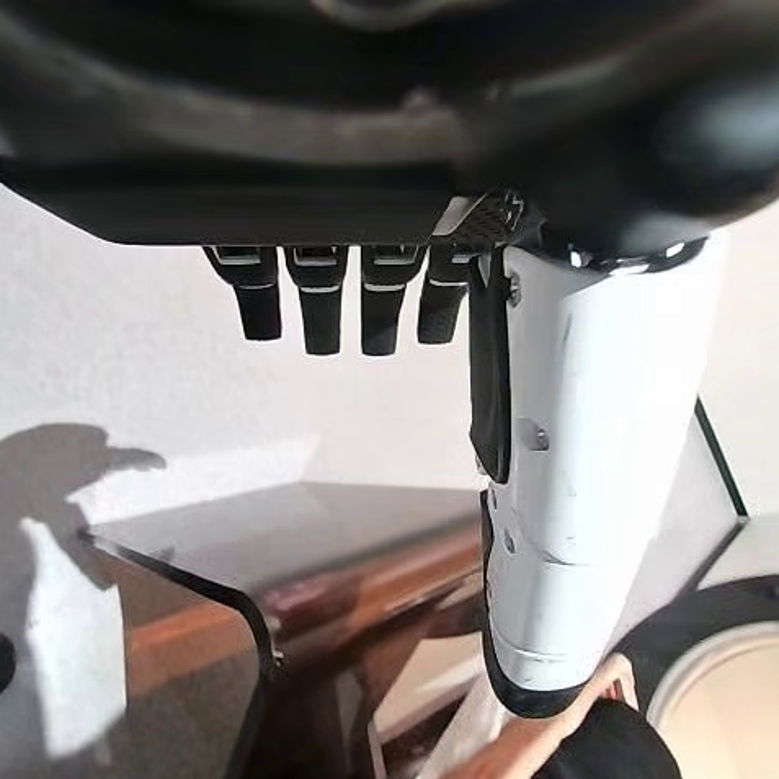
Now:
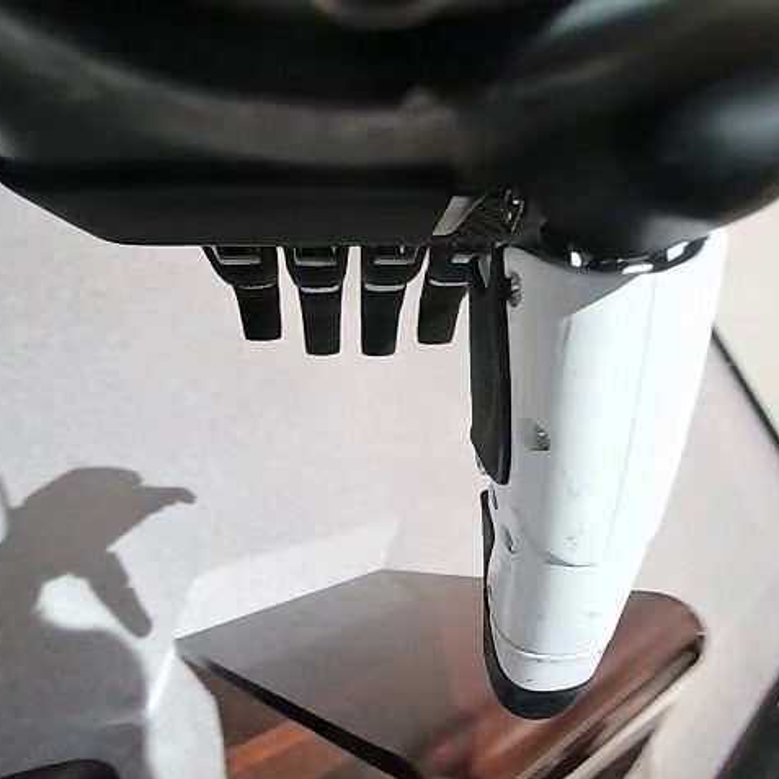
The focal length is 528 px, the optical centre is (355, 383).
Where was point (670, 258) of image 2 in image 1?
on the gripper
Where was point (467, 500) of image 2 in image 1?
[388, 425]
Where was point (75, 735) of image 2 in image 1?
out of view
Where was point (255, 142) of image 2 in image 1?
on the gripper
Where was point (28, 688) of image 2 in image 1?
out of view
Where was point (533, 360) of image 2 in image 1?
on the gripper
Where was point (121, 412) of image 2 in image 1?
[32, 302]
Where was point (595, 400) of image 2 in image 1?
on the gripper
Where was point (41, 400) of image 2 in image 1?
out of view
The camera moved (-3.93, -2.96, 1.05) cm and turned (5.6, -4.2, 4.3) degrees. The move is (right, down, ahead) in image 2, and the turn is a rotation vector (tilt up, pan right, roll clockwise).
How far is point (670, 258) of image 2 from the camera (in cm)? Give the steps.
Same point in image 1: it moves with the camera, so can't triangulate
Estimated depth: about 6.2 cm
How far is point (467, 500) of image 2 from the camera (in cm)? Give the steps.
Same point in image 1: (388, 425)
Lens distortion: small
Without the rotation = (388, 425) rotated by (-5.6, 4.2, -4.3) degrees = (433, 474)
Disparity in x = 433 - 467 = -34 px
Pixels from centre = 433 - 355 = 78 px
Depth = (focal length * move right - pixels from centre * move ahead) / disparity = (528 * (-3.93) - 78 * 1.05) / (-34) = (-2075.04 - 81.9) / (-34) = -2156.94 / (-34) = 63.4 cm
